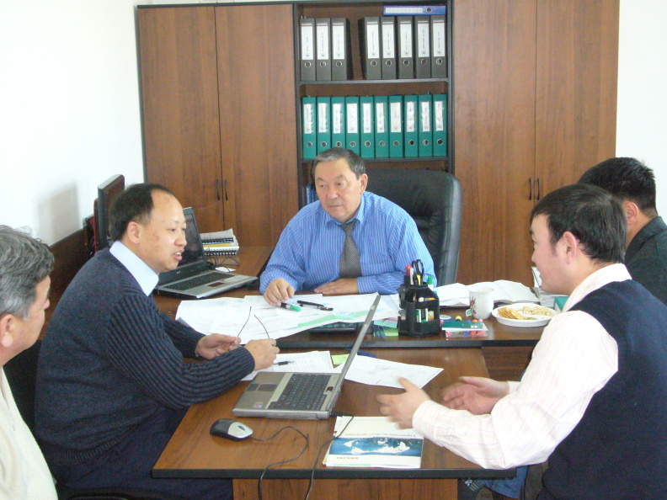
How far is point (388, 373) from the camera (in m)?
2.739
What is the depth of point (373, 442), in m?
2.214
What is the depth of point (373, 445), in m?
2.214
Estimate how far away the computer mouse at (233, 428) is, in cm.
228.5
